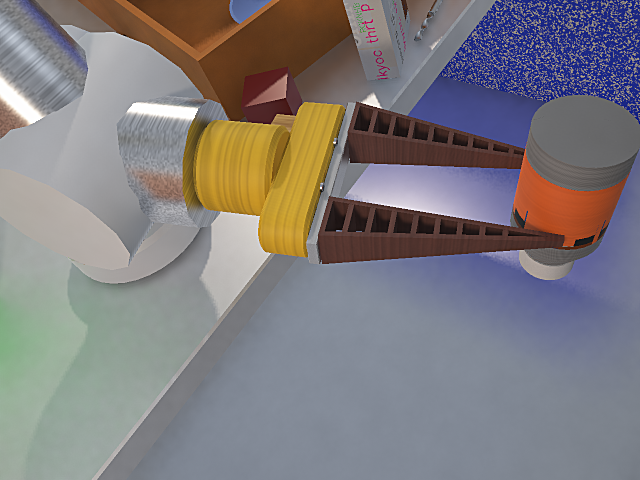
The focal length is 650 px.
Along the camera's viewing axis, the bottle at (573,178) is 28.5 centimeters out.
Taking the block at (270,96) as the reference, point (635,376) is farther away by 47.7 centimeters.
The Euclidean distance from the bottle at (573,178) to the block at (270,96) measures 30.6 centimeters.
